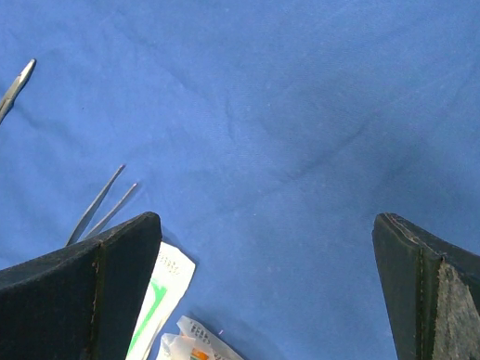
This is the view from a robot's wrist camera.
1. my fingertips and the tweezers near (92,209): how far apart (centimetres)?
21.0 centimetres
